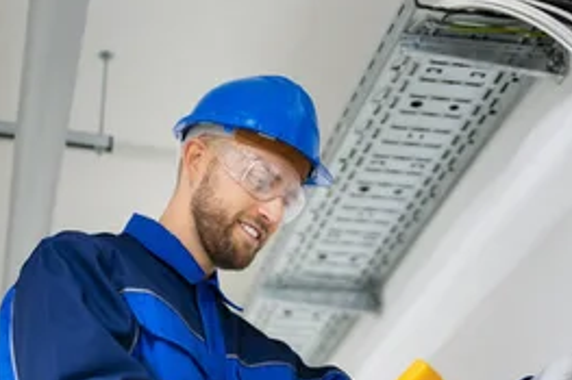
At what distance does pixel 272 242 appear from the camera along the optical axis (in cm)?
304

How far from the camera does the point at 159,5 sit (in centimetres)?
257

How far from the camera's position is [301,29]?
2.61 m

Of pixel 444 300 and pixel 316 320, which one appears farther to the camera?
pixel 316 320

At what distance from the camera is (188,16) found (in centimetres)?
260

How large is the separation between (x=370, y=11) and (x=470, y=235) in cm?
48

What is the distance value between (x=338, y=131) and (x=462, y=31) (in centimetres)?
39

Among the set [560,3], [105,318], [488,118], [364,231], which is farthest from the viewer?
[364,231]

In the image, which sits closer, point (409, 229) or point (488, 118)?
point (488, 118)

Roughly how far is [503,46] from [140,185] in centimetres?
128

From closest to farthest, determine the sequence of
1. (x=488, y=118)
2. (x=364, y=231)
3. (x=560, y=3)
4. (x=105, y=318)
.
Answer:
(x=105, y=318) → (x=560, y=3) → (x=488, y=118) → (x=364, y=231)

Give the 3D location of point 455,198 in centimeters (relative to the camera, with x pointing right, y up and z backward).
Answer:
(35, -2, -265)

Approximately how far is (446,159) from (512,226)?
0.22 metres

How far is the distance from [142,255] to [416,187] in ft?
3.31

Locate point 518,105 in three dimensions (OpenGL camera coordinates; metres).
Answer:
(0.42, 0.15, -2.34)

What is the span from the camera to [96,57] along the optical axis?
272cm

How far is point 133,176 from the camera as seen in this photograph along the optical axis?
10.3ft

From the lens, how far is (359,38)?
2.63m

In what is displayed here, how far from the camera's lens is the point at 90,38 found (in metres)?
2.66

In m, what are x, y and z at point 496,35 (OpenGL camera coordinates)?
(0.34, 0.25, -2.10)

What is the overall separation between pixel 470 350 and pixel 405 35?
69 cm

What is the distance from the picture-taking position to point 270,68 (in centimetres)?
273

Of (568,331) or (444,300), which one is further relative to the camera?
(444,300)
